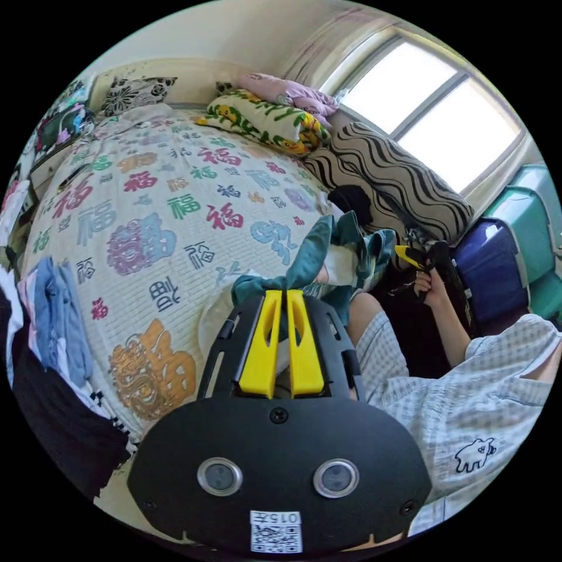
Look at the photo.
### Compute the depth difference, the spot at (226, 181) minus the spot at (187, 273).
Roughly 20.9 cm.

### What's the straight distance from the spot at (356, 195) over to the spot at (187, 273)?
Roughly 102.8 cm.

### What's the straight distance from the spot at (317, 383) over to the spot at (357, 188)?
Roughly 120.5 cm.

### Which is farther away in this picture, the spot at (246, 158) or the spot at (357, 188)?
The spot at (357, 188).

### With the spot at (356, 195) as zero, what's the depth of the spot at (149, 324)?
Roughly -60.1 cm.

